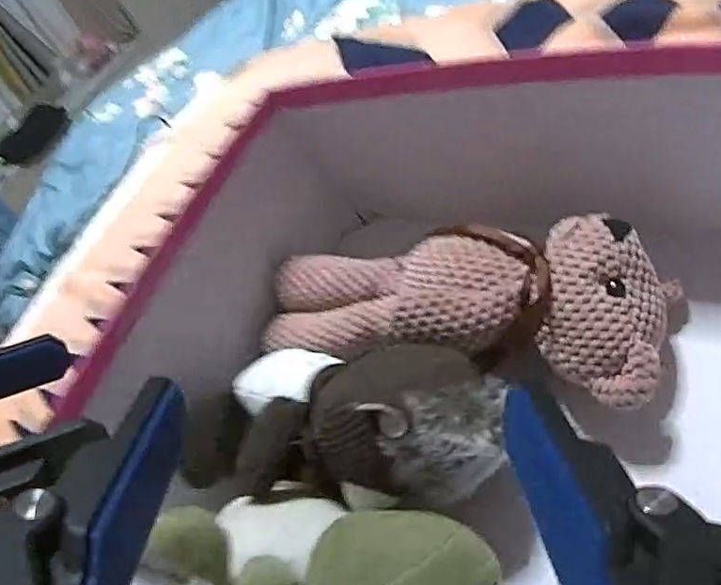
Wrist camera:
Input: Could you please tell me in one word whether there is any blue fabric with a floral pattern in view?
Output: Yes
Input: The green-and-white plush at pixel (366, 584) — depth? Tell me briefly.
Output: Depth: 163 millimeters.
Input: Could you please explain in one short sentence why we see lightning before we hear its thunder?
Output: Light travels through air much faster than sound does.
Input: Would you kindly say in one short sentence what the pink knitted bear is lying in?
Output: The pink knitted bear is lying in an open box with a pale interior.
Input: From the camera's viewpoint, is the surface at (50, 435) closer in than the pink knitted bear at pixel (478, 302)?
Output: Yes.
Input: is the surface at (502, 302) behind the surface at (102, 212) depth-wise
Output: No.
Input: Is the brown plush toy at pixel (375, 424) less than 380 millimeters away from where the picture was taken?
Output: Yes.
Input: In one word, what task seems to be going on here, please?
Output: Grasping
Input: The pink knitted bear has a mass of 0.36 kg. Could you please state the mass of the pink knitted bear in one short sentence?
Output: The pink knitted bear has a mass of 0.36 kg.
